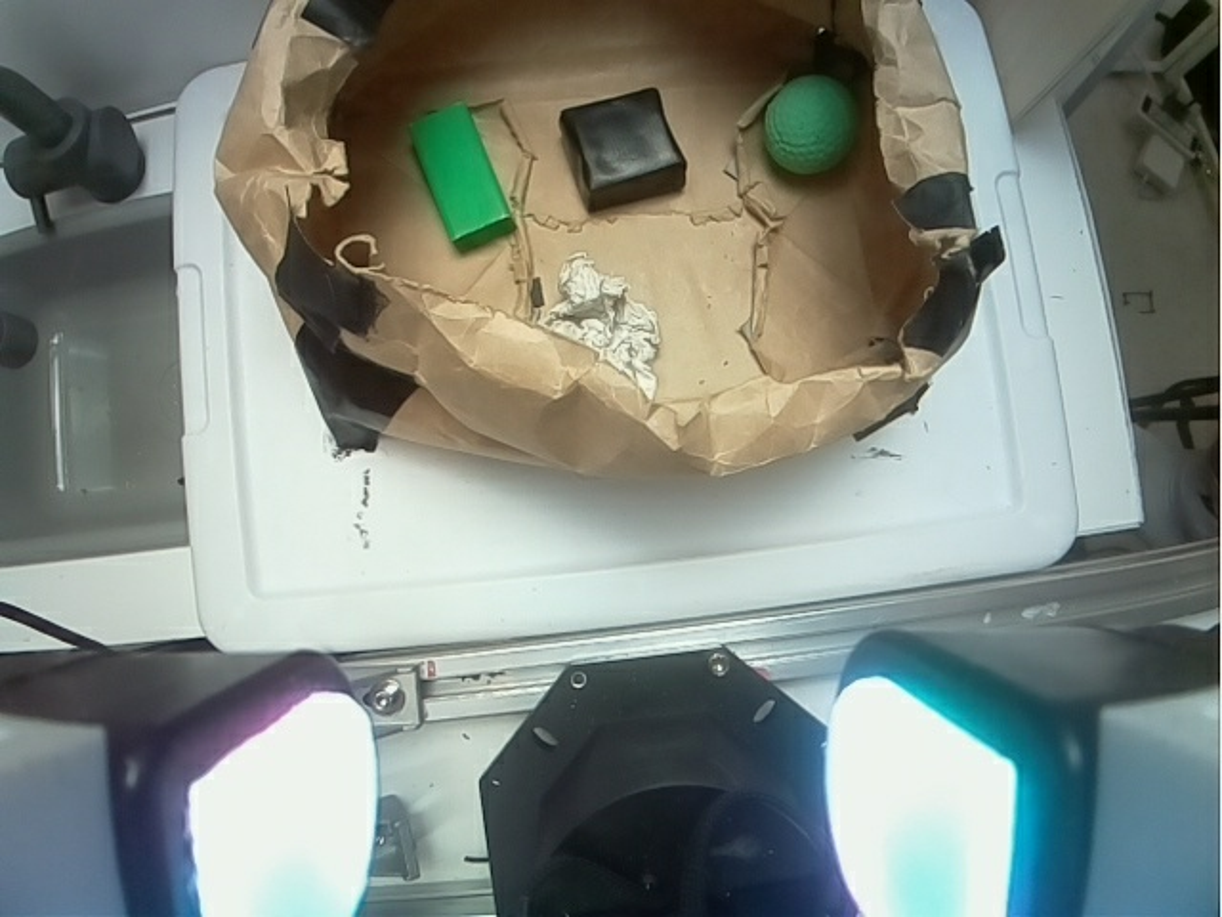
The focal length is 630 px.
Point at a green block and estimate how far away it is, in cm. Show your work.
Pixel: (461, 174)
Endpoints: (429, 189), (491, 164)
Size in pixels = √((491 − 429)² + (189 − 164)²) = 67 px
Physical size ≈ 3.1 cm
Depth = focal length × physical size ÷ size in pixels = 630 × 3.1 ÷ 67 = 29.1 cm
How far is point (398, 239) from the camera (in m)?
0.294
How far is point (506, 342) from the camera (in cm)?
18.5
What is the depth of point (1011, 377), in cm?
29.1
